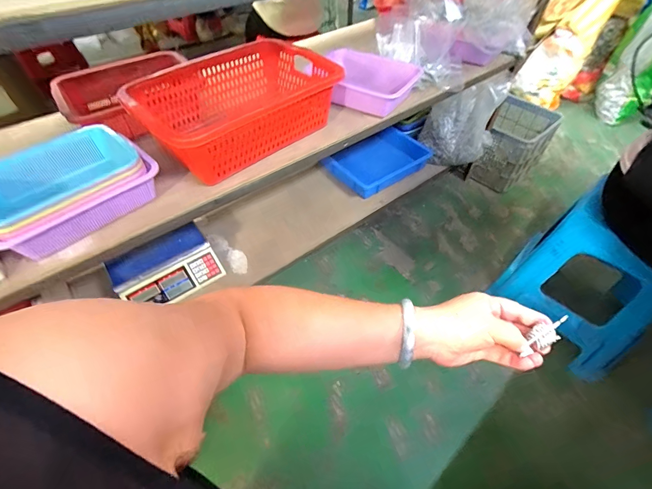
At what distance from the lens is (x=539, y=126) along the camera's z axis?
1686 mm

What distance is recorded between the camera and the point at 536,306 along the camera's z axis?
1017 millimetres

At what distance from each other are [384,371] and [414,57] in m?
1.000

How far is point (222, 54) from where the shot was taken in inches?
35.81

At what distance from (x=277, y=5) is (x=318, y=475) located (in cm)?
176.9

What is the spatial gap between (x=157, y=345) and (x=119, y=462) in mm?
58

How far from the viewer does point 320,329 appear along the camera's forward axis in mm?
331

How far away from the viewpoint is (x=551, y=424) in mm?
986

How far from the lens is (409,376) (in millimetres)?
1041

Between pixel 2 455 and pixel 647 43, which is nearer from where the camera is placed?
pixel 2 455

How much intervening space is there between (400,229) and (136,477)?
1440 millimetres

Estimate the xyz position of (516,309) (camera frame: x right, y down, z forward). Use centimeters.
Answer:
(19.9, 6.7, 35.1)

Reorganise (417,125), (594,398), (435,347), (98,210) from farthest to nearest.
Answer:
1. (417,125)
2. (594,398)
3. (98,210)
4. (435,347)

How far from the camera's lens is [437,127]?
1.391 m

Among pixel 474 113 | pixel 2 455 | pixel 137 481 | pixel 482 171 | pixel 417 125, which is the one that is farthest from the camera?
pixel 482 171

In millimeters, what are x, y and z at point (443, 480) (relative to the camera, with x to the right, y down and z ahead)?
(343, 688, 982)

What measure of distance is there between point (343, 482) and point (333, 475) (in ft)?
0.101

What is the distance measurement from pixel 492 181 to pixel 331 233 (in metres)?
0.948

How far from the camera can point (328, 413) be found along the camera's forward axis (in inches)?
39.64

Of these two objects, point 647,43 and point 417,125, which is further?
point 647,43

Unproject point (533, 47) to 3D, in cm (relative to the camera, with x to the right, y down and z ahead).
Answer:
(133.6, -127.2, 217.1)

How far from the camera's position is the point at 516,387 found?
1.075 m

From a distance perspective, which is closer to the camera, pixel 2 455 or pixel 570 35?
pixel 2 455
